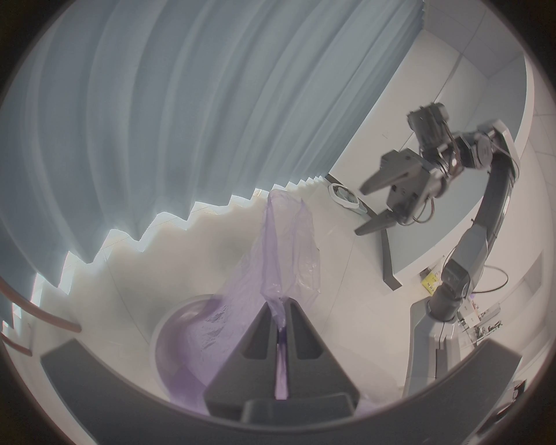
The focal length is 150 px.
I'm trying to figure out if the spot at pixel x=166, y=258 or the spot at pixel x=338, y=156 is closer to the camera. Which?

The spot at pixel x=166, y=258.

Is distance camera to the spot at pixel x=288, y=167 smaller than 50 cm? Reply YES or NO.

NO.

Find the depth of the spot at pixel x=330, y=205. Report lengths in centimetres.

About 143.1 cm.

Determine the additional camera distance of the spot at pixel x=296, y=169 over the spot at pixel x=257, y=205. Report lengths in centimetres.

About 19.3 cm.

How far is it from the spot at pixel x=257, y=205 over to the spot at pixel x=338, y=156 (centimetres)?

About 141.3 cm.

